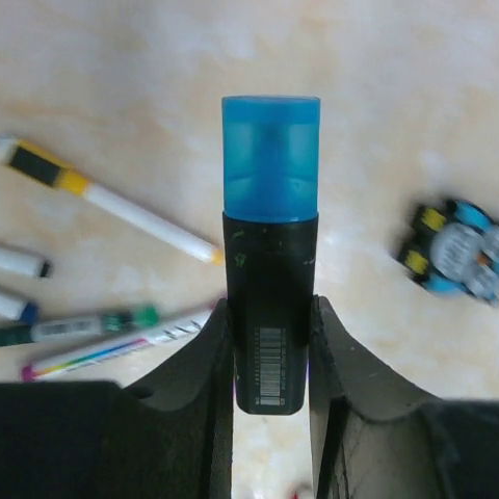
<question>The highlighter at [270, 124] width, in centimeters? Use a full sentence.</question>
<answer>The real-world width of the highlighter at [270, 124] is close to 2.5 centimeters.</answer>
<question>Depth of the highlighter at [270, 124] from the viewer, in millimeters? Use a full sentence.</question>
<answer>From where the picture was taken, the highlighter at [270, 124] is about 110 millimeters away.</answer>
